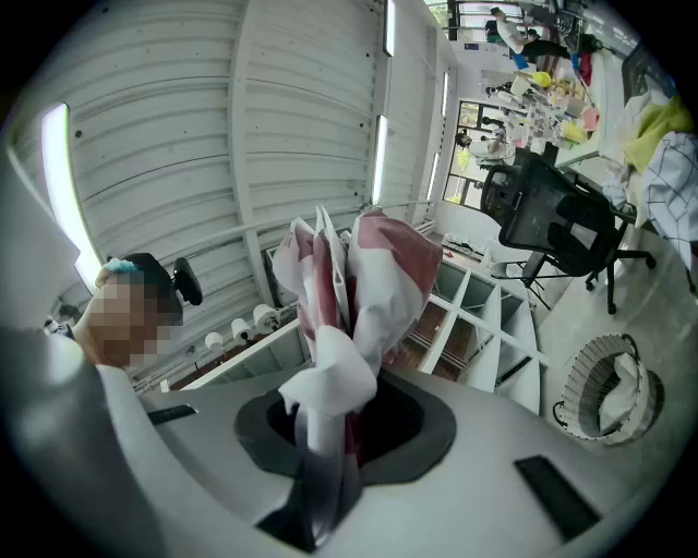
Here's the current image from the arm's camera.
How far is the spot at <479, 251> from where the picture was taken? As far as I can tell, the spot at <479, 251> is 10.4 ft from the camera.
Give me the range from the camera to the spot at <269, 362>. Measured from the camera, the spot at <269, 362> is 3.3 ft away.
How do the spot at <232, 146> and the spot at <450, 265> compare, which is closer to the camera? Of the spot at <232, 146> and the spot at <450, 265>, the camera is closer to the spot at <232, 146>.
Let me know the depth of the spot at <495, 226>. From where the picture was taken, the spot at <495, 226> is about 11.8 ft away.
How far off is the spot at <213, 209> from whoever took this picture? From where the picture was taken, the spot at <213, 209> is about 3.6 ft away.
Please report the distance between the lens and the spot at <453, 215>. The spot at <453, 215> appears at a camera distance of 14.4 ft.
